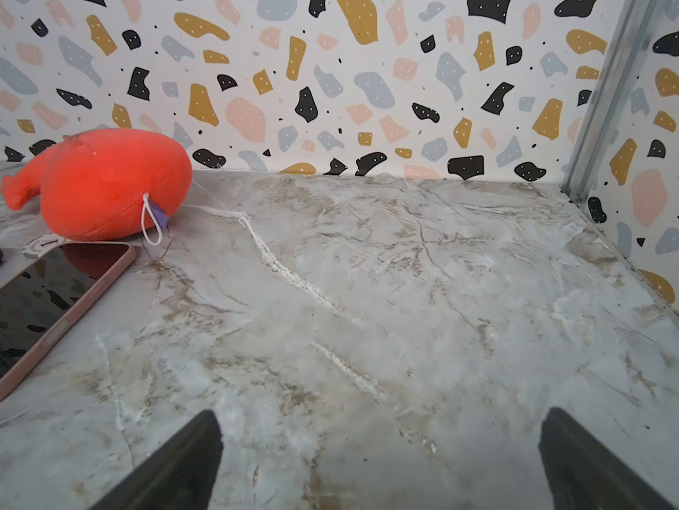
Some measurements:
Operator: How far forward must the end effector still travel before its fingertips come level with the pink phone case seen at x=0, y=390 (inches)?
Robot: 3.2 in
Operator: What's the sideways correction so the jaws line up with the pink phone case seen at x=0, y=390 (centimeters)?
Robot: left: 23.5 cm
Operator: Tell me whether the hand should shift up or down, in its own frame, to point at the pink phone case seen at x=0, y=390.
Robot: down
